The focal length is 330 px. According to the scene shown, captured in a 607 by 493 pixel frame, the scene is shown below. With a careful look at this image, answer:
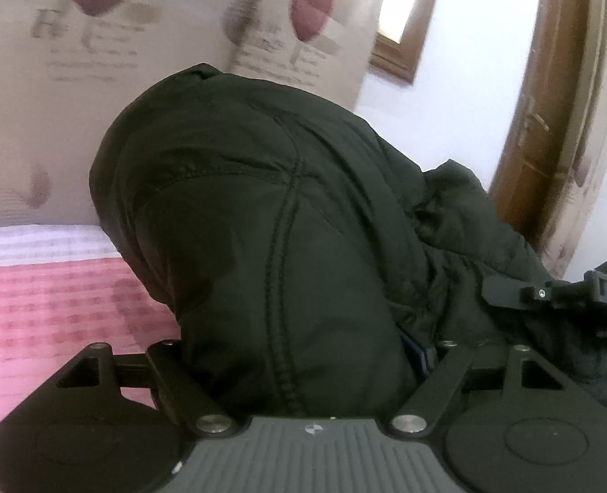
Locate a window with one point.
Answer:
(407,15)

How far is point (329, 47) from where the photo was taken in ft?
1.482

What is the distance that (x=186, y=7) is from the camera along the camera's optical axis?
1.101 ft

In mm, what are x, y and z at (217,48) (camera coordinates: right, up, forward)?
(-117, 265, 379)

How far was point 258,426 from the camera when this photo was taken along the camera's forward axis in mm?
60

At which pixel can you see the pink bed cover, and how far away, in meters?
(40,316), 0.231 meters

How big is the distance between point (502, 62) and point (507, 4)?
0.176 meters

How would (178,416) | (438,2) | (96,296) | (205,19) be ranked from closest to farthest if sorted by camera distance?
1. (178,416)
2. (96,296)
3. (205,19)
4. (438,2)

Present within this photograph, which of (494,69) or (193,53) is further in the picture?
(494,69)

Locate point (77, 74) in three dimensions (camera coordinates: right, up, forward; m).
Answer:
(-0.287, 0.216, 0.305)

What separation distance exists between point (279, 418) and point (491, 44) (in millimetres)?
903

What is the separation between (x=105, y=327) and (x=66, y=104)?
29.2 centimetres

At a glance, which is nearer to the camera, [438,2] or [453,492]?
[453,492]

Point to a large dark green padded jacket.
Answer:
(282, 218)

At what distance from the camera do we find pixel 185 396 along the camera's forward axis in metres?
0.070

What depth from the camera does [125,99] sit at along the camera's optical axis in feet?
1.201

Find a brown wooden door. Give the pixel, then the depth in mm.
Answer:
[553, 106], 849 mm

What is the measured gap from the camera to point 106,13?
27.6cm

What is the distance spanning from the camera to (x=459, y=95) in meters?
0.650

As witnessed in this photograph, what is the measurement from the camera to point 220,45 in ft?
1.238

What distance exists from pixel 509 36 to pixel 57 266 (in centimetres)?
105.7
